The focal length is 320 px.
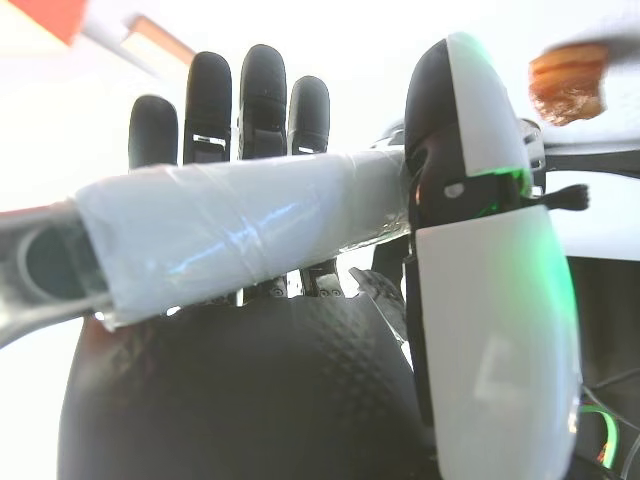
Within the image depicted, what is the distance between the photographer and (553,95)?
0.598 ft

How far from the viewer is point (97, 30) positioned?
238 mm
